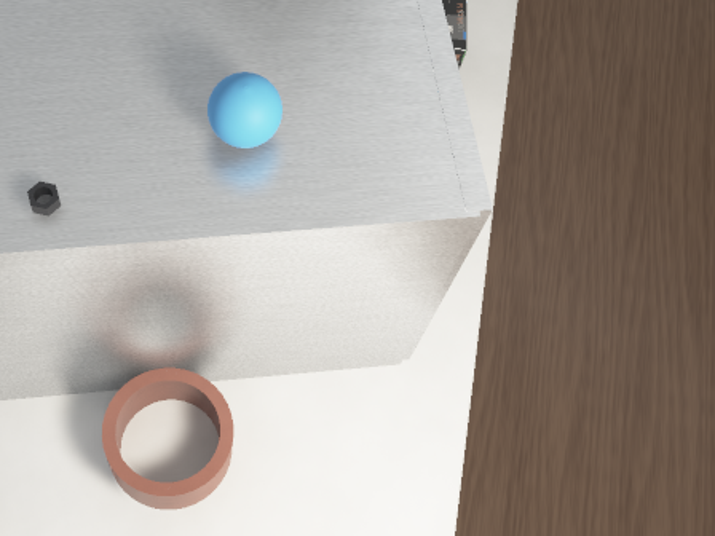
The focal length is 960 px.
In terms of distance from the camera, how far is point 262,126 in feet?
1.733

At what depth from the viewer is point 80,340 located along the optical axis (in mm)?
637

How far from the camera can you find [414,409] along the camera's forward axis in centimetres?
76.9

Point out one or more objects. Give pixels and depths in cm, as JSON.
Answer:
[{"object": "ball", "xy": [244, 109], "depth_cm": 52.1}, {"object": "nut", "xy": [43, 206], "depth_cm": 51.3}]

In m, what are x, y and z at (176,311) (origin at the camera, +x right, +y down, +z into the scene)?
(-0.118, 0.029, 0.617)

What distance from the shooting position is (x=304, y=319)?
66.3 centimetres

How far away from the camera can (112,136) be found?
547 millimetres

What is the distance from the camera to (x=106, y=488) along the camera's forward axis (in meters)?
0.707

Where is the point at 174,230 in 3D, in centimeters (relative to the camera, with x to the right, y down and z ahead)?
(-10.2, -2.1, 52.7)

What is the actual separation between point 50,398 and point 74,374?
52 millimetres

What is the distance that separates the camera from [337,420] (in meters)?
0.756

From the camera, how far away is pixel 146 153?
21.47 inches

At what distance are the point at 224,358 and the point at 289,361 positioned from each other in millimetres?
55
